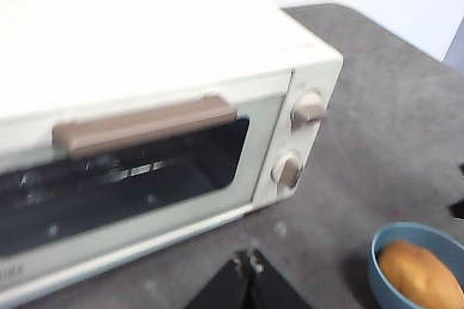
What is the length of the beige bar handle at its widest or tallest, whichever is longer, in cm? Return JSON. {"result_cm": 13.9}
Which of the two, the potato or the beige bar handle, is further from the camera? Return JSON. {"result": "potato"}
How far is the beige bar handle at (x=112, y=133) located from the potato at (x=410, y=266), in cm? Return JSON. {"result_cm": 33.2}
